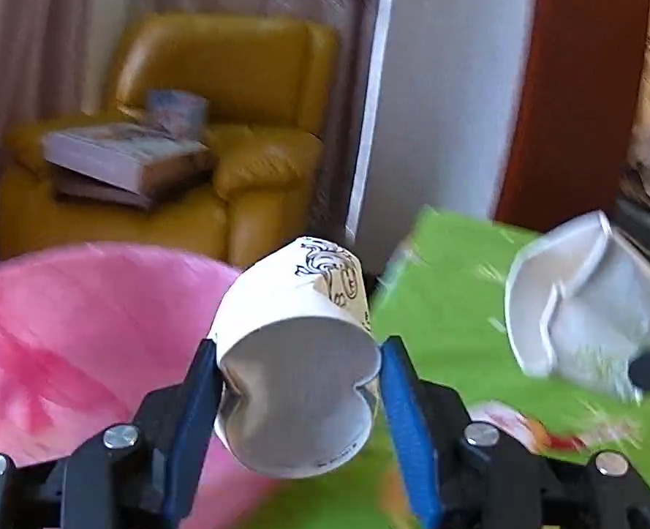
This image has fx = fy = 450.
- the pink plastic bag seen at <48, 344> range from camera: 313 mm
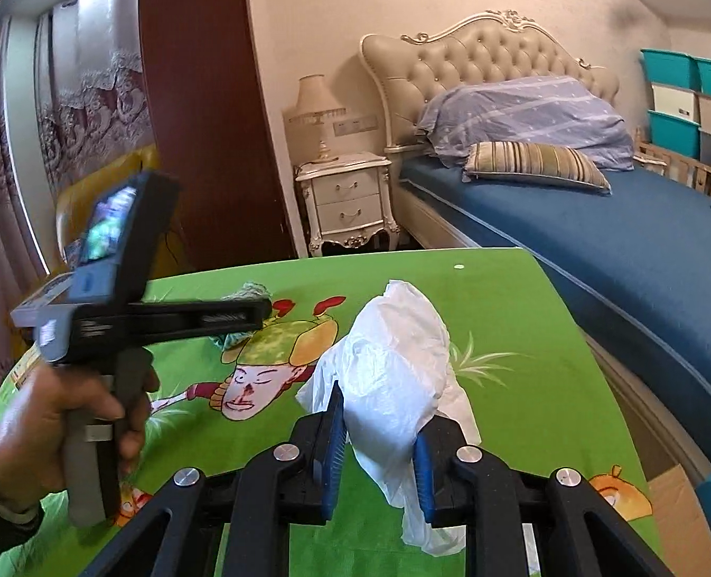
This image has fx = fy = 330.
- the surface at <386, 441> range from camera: 90 mm
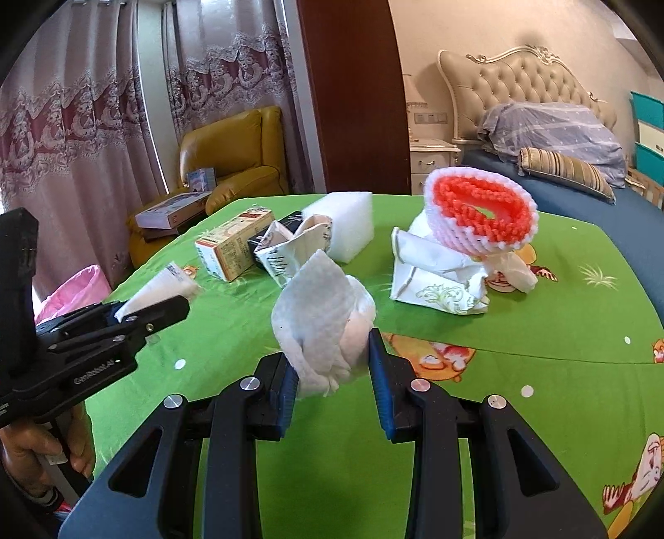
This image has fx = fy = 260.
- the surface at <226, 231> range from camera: 285 mm
